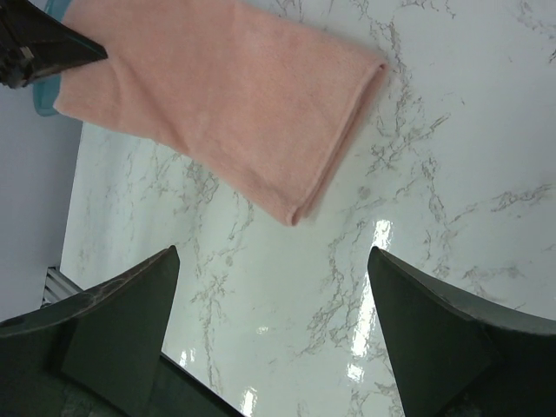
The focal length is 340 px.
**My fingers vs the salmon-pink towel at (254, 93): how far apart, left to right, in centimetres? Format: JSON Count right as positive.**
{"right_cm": -2.2}

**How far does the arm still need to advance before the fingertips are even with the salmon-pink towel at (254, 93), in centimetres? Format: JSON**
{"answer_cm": 26.9}

